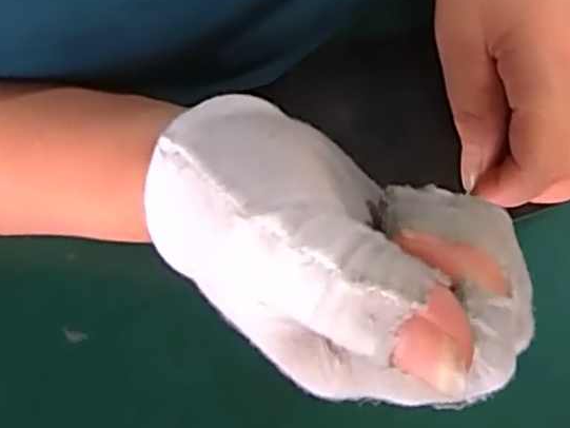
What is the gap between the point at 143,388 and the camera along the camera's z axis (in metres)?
0.299

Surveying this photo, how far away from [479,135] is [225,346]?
136 millimetres

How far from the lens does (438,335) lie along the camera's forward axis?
138 mm

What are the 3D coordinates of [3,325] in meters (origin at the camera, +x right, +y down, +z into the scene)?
(-0.114, 0.047, 0.313)

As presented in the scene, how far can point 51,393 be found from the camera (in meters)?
0.304

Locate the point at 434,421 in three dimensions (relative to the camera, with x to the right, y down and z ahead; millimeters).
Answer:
(61, 85, 279)

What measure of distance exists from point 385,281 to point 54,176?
0.416 feet

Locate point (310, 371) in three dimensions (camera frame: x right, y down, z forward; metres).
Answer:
(0.007, 0.040, 0.178)

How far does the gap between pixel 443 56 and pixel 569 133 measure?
0.061 m

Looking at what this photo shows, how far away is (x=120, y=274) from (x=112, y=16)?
126 mm

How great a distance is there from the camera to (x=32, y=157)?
0.233 metres

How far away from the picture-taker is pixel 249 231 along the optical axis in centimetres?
16.3

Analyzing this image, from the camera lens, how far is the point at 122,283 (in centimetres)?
31.1

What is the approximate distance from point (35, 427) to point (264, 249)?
0.615 ft

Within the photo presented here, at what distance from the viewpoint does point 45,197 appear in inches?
9.33

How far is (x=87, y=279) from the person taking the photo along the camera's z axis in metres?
0.314

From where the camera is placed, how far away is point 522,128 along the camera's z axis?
24.5 centimetres
